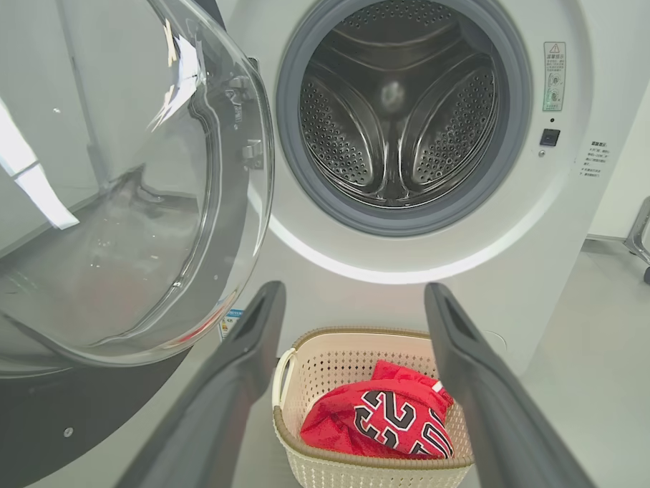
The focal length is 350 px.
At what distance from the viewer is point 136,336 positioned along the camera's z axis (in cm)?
22.8

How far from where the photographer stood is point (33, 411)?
23.8 cm

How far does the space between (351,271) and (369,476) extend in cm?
27.5

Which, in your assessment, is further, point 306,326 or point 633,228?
point 633,228

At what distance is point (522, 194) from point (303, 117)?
32.4 cm

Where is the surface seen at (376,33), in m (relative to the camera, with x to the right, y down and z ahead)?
(0.064, -0.264, 0.434)

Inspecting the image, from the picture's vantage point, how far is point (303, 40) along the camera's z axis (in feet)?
1.41

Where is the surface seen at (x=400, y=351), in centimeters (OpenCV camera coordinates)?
(12.7, 18.1, 59.0)

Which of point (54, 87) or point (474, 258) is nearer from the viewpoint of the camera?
point (54, 87)

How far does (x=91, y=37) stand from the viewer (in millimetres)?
193

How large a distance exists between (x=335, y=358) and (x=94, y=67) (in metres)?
0.52

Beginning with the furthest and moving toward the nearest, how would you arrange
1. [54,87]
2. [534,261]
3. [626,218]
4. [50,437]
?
[626,218]
[534,261]
[50,437]
[54,87]

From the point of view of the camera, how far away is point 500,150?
45.2cm

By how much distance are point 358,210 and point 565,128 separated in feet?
0.97

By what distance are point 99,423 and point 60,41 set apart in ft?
0.88

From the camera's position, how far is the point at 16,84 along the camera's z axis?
0.17 meters

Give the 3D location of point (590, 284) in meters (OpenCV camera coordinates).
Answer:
(0.759, 0.119, 0.943)

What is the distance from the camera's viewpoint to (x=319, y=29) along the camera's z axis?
1.384ft

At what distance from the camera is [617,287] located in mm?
931

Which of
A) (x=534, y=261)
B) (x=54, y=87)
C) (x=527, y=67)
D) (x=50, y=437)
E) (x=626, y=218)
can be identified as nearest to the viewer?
(x=54, y=87)

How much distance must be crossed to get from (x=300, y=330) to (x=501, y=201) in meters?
0.40

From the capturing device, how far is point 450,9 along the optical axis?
1.256ft

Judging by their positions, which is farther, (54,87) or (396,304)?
(396,304)
